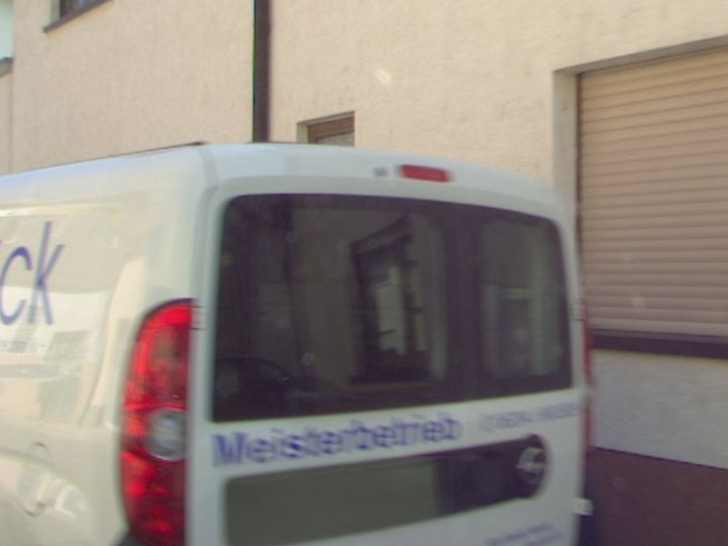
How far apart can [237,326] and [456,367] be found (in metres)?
0.76

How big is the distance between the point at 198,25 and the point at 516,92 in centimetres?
405

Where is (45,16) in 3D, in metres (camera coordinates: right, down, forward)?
(-3.56, -2.80, 11.80)

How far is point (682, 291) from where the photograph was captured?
184 inches

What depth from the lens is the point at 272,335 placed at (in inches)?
103

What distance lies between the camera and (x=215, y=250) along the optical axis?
8.19 ft

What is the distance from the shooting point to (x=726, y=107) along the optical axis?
4.45m

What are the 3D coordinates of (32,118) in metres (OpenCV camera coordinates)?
(-3.81, -1.74, 12.18)

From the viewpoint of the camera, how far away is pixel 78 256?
9.18 ft

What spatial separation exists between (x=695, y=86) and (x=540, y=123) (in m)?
0.91

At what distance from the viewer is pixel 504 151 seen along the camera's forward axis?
18.0 ft

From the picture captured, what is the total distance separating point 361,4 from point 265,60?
3.73ft

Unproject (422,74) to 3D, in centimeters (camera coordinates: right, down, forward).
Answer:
(37, -116, 607)

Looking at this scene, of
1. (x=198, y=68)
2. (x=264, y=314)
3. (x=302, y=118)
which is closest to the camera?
(x=264, y=314)

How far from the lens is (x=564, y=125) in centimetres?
518

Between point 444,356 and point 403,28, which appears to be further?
point 403,28

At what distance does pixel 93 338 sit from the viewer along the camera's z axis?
2.64m

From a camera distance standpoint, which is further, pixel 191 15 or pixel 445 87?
pixel 191 15

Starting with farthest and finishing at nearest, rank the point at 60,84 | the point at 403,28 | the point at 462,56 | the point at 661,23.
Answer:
the point at 60,84 → the point at 403,28 → the point at 462,56 → the point at 661,23

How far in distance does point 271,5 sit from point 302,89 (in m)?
0.74

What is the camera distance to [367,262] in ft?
14.0

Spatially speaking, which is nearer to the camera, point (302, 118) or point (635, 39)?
point (635, 39)

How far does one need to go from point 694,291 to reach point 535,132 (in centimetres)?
124
